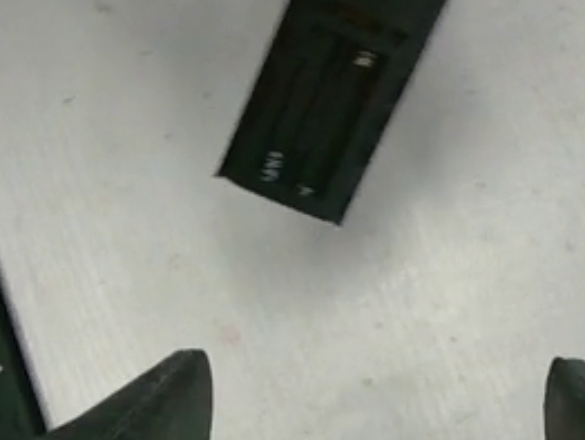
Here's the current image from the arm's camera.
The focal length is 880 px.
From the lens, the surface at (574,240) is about 31.3 centimetres away.
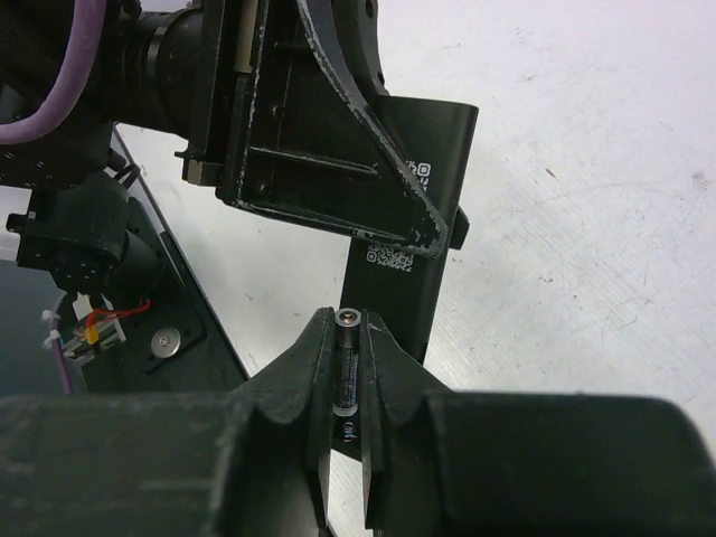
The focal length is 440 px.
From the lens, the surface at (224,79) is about 16.4 centimetres away.
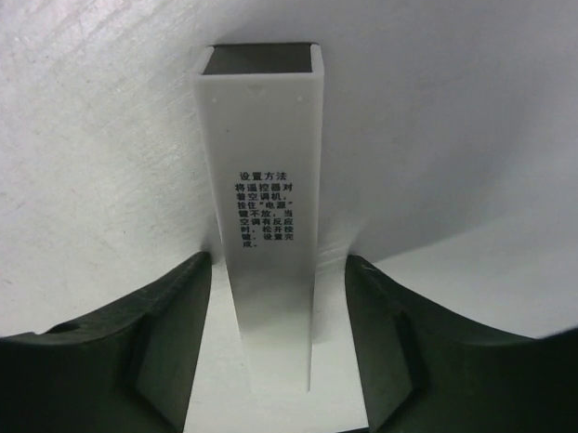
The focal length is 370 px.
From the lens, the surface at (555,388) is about 4.0 centimetres away.
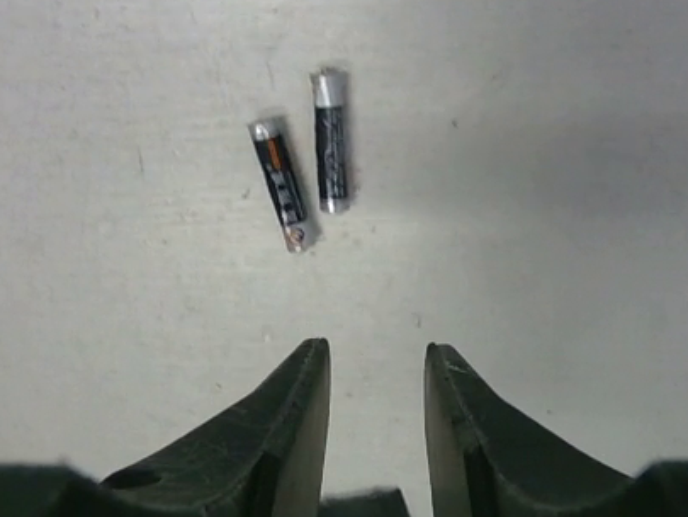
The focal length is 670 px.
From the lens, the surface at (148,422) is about 26.3 centimetres away.
